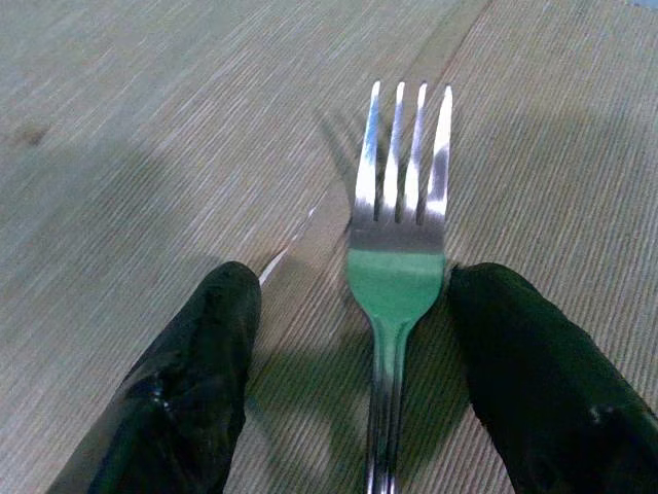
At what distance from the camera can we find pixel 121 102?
139 millimetres

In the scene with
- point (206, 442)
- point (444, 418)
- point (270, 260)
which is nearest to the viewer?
point (206, 442)

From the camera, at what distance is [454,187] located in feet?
0.39

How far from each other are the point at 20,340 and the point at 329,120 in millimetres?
104

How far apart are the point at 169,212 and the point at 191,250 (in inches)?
0.58

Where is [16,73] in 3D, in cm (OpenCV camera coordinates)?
(-11.0, -6.0, 14.6)

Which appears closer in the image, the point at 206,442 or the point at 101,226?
the point at 206,442

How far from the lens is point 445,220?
115 mm

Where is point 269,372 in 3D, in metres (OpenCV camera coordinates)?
(-0.014, 0.030, 0.098)

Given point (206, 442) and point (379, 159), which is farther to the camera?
point (379, 159)

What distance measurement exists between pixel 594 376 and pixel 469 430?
0.04m

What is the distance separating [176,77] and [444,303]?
0.385 feet

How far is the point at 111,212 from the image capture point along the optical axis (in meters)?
0.12

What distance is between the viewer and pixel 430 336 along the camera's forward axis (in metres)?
0.10

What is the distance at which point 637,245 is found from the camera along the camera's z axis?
11.2cm

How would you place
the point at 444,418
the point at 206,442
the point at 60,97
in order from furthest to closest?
the point at 60,97 > the point at 444,418 > the point at 206,442

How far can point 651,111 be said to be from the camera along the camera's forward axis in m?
0.13

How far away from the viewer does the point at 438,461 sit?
8.7 cm

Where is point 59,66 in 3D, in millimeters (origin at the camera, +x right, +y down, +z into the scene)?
(-96, -64, 148)

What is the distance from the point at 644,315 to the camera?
10.4 cm

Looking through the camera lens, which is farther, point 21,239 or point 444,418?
point 21,239

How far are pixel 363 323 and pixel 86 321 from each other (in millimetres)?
70

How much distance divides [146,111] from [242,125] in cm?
3.3
